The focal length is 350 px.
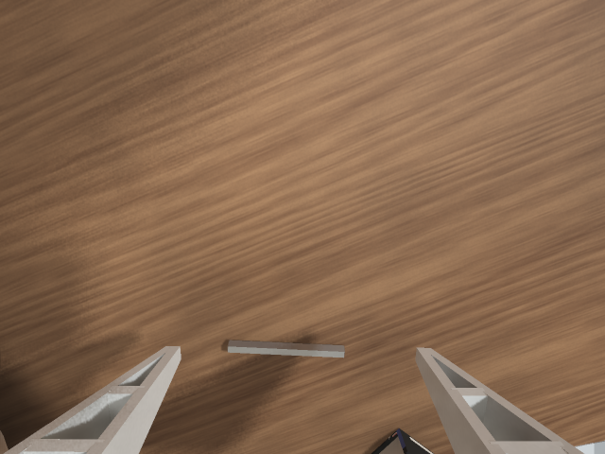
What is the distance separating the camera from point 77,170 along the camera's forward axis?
12.9 centimetres

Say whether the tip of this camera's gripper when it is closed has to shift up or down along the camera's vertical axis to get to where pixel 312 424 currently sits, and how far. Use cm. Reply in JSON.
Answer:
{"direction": "down", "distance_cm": 5.4}

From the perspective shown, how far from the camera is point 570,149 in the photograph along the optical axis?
131 mm

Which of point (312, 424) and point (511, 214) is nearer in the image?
point (511, 214)

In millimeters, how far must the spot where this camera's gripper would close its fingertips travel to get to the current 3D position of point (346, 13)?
112

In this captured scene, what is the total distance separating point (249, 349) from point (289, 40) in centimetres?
11.9

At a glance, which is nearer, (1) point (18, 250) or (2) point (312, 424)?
(1) point (18, 250)

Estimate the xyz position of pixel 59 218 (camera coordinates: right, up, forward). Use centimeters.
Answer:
(-9.4, 0.3, 13.3)

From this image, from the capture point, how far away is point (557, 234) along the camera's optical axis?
5.46 inches

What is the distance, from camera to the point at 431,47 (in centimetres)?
12.1

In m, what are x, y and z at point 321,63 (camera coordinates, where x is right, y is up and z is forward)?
(0.007, 0.057, 0.121)

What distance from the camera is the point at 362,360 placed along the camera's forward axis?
0.497ft

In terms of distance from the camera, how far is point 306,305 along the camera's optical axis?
0.144 meters

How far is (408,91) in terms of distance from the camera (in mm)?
124

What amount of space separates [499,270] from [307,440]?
0.115m

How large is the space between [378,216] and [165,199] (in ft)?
0.270

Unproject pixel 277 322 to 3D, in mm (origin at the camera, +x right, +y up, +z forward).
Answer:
(-11, -40, 146)

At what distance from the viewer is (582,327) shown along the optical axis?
0.491ft

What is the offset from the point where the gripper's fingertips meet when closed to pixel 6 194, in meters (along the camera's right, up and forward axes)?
(-0.111, 0.049, 0.029)

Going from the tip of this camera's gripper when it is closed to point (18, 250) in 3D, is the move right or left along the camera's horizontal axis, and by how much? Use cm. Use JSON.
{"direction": "left", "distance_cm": 11.1}

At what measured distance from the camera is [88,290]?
5.54 inches

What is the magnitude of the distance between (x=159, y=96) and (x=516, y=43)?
0.127 m

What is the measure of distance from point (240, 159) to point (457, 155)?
0.267 ft

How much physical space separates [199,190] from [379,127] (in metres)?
0.071
